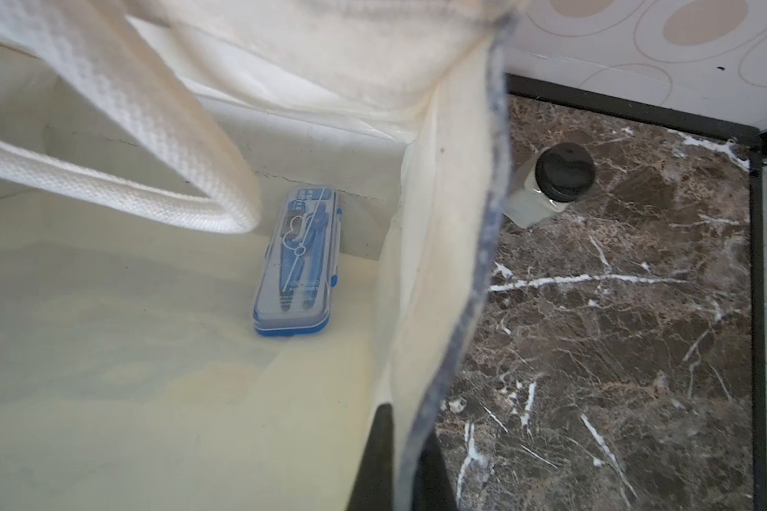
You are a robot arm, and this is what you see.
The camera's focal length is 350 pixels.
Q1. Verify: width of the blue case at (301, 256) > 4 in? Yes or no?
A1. no

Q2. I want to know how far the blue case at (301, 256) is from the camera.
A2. 10.3 in

